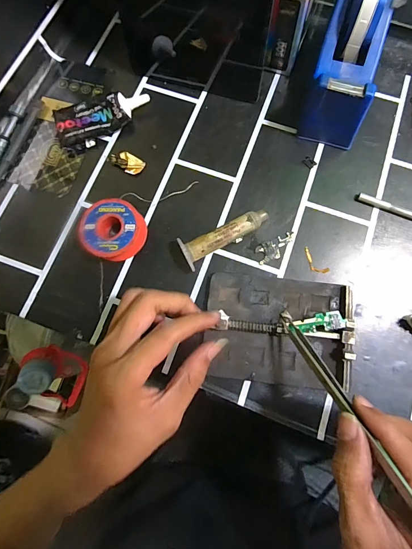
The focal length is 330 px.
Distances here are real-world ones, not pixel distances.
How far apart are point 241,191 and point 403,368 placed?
0.713 feet

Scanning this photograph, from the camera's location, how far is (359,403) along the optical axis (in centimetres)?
21.0

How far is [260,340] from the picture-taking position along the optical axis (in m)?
0.295

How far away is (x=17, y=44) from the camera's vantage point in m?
0.310

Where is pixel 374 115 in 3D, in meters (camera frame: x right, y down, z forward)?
(0.186, -0.176, 0.319)

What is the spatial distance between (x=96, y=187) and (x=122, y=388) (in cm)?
20.3

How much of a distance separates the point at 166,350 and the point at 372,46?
1.067 ft

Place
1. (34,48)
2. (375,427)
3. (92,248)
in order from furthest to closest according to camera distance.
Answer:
(34,48)
(92,248)
(375,427)

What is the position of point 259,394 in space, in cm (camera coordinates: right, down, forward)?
(4.8, 9.8, 29.9)

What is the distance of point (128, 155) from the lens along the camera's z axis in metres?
0.326

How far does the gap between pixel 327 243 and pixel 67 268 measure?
0.250m

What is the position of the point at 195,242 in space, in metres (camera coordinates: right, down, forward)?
(-0.008, -0.033, 0.296)

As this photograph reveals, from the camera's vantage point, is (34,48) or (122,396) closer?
(122,396)

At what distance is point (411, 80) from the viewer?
316 millimetres

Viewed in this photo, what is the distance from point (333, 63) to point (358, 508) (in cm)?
34.7

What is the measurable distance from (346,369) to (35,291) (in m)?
0.285

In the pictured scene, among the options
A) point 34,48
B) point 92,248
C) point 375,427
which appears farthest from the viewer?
point 34,48

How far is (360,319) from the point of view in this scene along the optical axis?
29.8 centimetres

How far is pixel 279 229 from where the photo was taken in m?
0.310

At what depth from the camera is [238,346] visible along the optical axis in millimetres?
297

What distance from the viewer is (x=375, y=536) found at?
0.655ft

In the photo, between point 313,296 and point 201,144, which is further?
point 201,144

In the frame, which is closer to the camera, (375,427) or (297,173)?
(375,427)
